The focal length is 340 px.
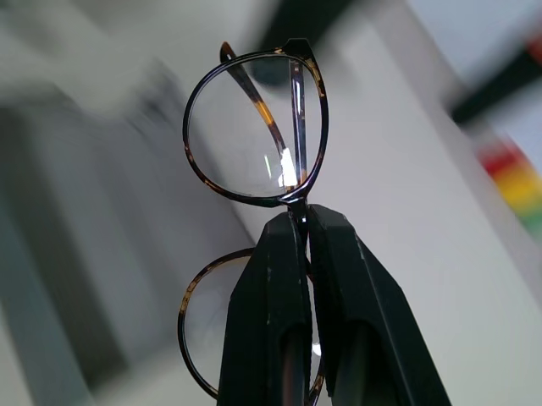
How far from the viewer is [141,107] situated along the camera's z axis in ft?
0.735

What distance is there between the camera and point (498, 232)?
1.361 ft

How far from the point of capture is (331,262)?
6.9cm

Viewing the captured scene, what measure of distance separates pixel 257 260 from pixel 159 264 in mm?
126

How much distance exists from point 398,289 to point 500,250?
16.39 inches

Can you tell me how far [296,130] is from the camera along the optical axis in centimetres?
12.1

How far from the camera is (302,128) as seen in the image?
121 mm

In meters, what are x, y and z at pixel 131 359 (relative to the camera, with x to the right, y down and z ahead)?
(-0.062, 0.072, 0.153)

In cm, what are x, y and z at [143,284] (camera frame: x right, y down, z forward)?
(-6.5, 4.3, 17.5)

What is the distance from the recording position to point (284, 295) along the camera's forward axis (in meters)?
0.063

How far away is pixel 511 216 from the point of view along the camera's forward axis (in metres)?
0.457

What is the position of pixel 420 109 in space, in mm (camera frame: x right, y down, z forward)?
(217, -132, 471)

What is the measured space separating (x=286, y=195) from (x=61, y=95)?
17.5 centimetres

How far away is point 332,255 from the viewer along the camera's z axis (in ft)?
0.230

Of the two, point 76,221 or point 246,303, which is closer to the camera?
point 246,303

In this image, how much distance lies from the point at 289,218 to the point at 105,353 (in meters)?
0.117

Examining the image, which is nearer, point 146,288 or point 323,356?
point 323,356

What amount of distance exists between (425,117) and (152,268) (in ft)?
1.422

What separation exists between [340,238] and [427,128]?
1.453 feet

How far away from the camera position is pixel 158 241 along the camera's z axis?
0.189m
